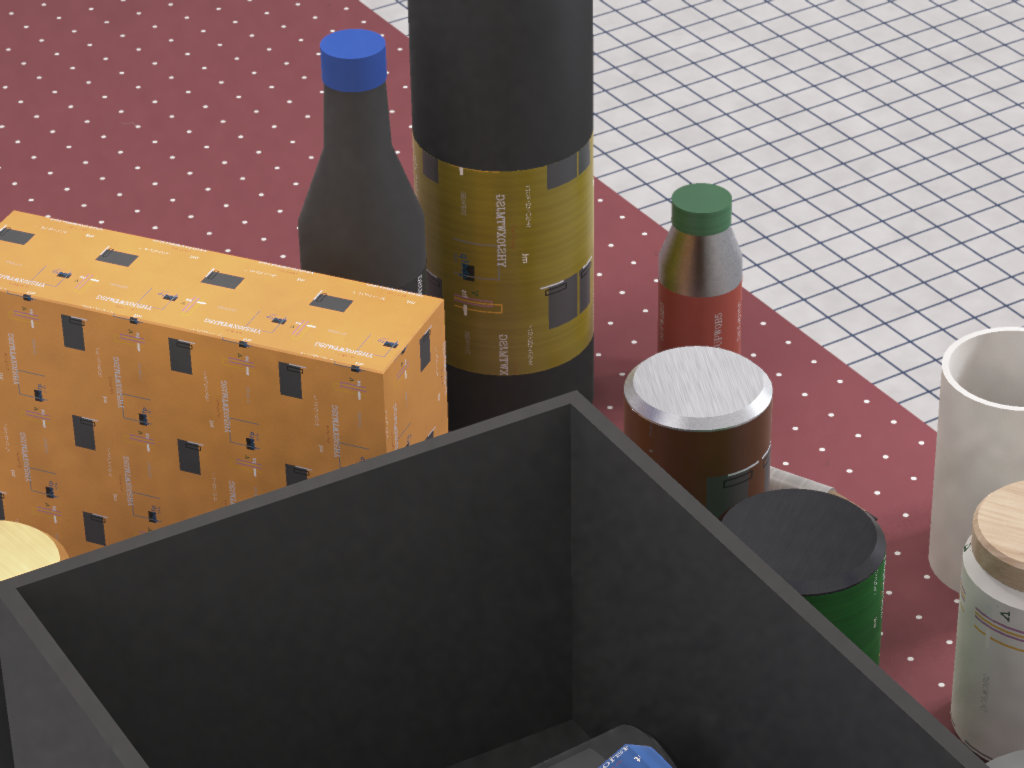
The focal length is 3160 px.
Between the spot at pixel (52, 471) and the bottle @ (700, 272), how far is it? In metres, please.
around 0.34 m

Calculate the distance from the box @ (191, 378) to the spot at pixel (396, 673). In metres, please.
around 0.16 m

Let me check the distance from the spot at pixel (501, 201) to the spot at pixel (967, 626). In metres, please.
around 0.32 m

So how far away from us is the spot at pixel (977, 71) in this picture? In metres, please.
around 3.83 m

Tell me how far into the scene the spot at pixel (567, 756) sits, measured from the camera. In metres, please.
around 1.25 m

